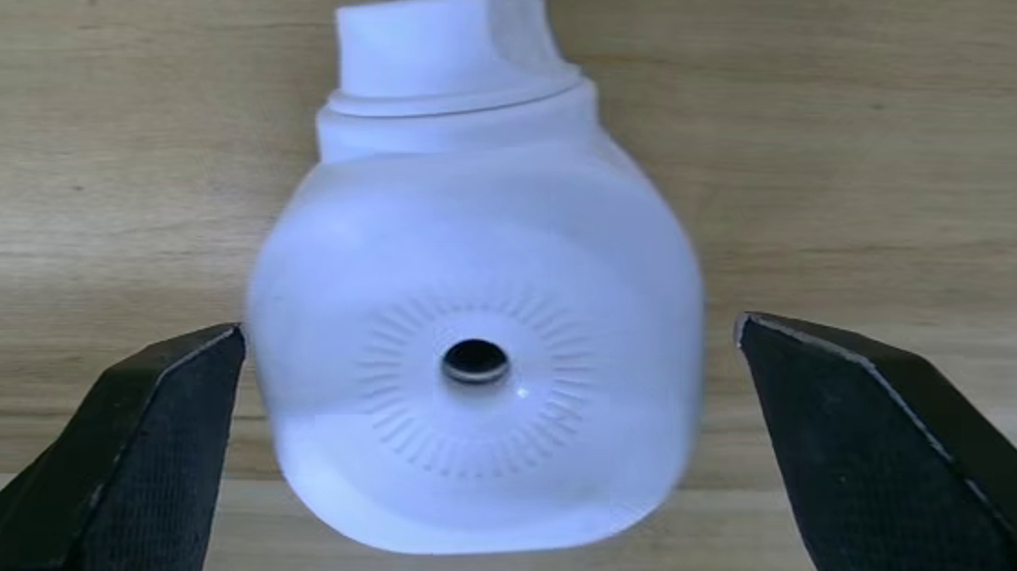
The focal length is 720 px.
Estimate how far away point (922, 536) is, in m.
0.065
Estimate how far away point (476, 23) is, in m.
0.079
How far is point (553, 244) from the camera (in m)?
0.079
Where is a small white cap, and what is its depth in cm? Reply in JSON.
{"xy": [467, 50], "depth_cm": 8.0}
